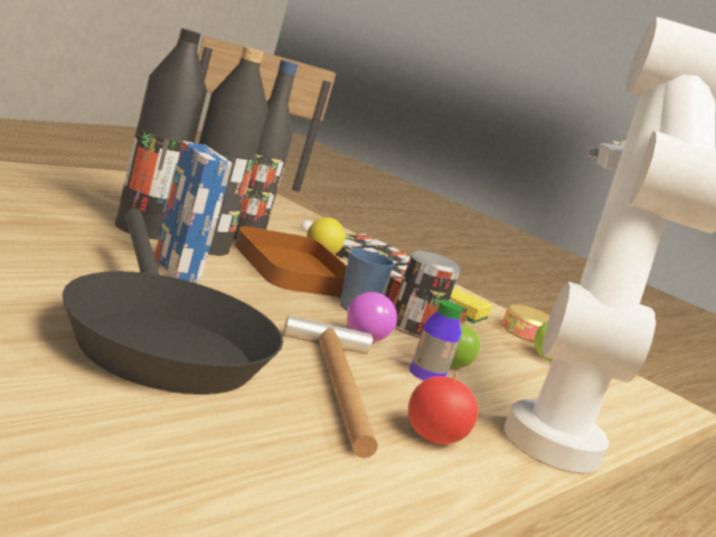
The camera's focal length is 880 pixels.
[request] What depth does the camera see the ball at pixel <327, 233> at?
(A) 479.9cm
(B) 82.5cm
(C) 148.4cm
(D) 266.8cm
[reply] C
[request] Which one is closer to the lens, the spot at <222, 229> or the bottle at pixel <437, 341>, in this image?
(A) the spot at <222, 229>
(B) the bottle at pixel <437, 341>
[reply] B
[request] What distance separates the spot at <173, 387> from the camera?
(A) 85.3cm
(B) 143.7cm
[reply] A
